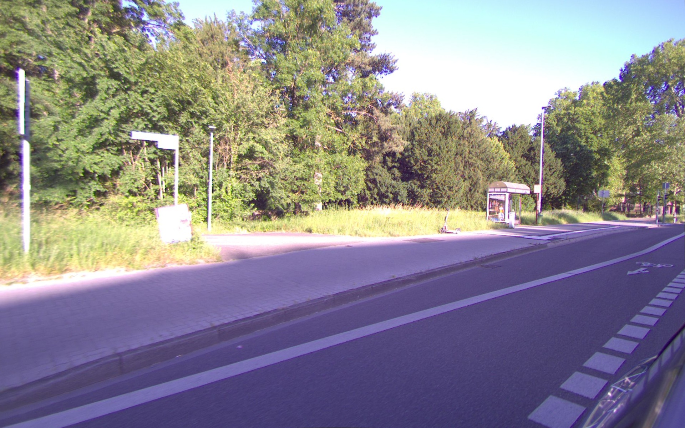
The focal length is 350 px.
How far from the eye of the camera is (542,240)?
47.2 ft

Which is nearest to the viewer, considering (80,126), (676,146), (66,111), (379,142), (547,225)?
(80,126)

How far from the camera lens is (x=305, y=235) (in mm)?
14320

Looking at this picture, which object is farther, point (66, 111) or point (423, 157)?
point (423, 157)

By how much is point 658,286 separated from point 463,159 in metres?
51.4

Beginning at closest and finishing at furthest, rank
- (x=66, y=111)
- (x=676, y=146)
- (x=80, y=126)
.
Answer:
(x=80, y=126)
(x=66, y=111)
(x=676, y=146)

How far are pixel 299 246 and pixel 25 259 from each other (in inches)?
246

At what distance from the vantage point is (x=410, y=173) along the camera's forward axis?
55571mm

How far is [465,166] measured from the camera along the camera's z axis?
54905mm

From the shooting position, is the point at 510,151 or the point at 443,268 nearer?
the point at 443,268

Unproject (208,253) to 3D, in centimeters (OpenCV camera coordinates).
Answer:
(-307, 99, 838)

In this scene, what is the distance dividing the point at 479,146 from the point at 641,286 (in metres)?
52.6

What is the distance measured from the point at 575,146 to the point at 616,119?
11447 mm

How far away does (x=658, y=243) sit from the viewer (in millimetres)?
14678

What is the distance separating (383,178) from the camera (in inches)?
2164

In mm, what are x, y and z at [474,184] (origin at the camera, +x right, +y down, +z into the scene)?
(21113, -3843, 54692)

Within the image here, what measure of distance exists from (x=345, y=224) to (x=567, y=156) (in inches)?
2892

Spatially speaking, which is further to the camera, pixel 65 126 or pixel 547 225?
pixel 547 225

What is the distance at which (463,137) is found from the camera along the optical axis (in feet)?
182

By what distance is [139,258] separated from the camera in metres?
7.28

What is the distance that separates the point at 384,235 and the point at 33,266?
11.4 meters

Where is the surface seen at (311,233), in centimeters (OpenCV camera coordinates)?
(-115, 97, 1525)

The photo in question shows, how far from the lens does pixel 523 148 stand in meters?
63.8
